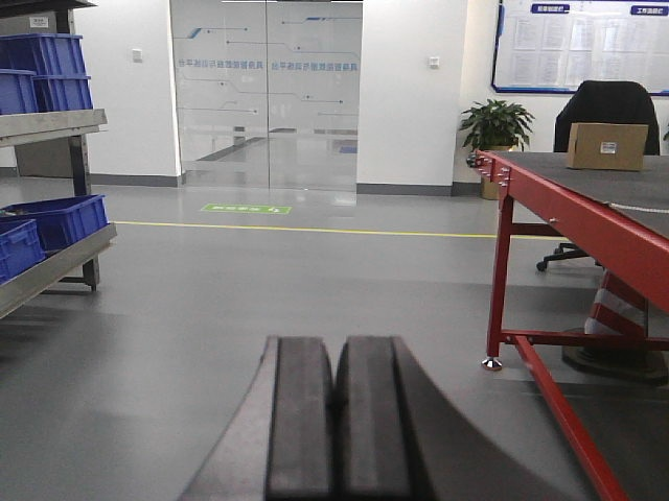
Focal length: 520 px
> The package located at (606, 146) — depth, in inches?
68.6
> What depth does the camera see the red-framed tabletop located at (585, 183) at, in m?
1.452
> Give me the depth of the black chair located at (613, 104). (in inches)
119.7
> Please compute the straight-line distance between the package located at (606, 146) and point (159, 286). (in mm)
2085
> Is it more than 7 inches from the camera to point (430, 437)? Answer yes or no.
no
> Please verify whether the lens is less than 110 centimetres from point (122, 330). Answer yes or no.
no
